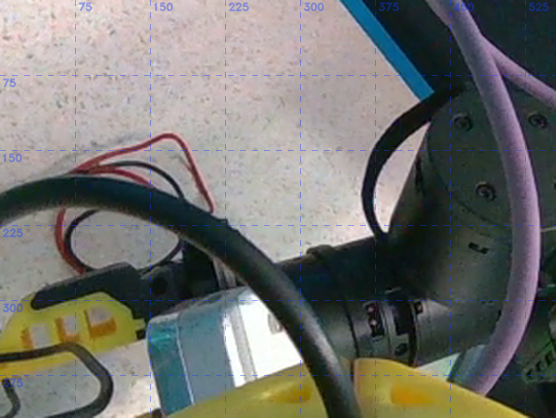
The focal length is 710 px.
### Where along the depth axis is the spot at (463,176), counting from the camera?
It's 21.4 centimetres away.

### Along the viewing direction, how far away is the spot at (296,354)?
That's 20.0 centimetres.

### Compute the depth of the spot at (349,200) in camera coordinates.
The camera is 58.1 centimetres from the spot at (349,200).

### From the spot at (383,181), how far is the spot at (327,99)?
It comes to 8.9 centimetres.

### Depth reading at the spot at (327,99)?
Estimated at 63.3 centimetres.

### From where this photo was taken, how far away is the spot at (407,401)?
It's roughly 8.2 centimetres from the lens.

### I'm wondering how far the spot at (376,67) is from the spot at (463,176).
52.7 centimetres or so.

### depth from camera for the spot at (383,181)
Close to 62.5 centimetres.

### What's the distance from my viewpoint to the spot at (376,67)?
It's about 72.0 centimetres away.

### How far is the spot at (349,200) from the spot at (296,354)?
It's about 38.8 centimetres.

